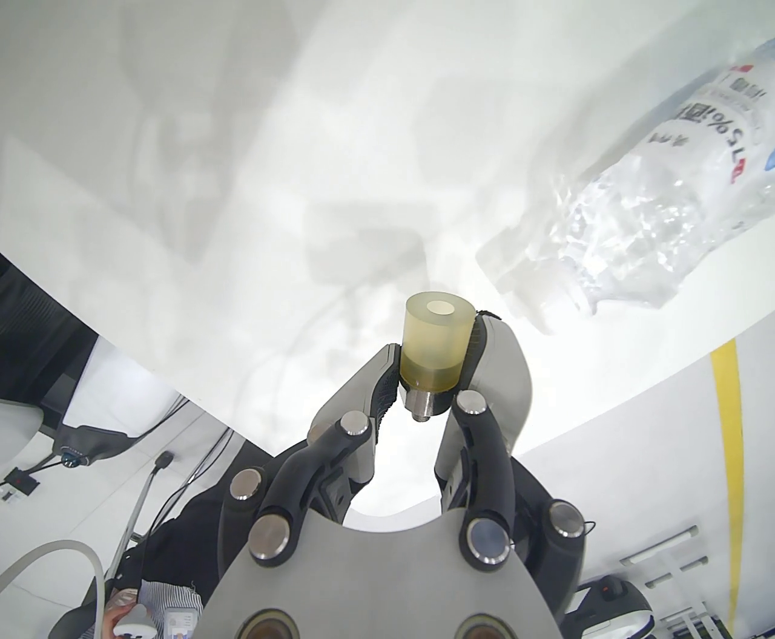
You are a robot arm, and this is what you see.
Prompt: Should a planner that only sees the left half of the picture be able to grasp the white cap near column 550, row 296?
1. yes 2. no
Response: 2. no

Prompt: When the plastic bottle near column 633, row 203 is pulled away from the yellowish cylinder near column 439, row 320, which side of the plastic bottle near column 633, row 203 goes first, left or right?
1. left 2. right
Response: 2. right

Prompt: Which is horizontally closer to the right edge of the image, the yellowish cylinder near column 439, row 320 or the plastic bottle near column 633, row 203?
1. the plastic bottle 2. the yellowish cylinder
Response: 1. the plastic bottle

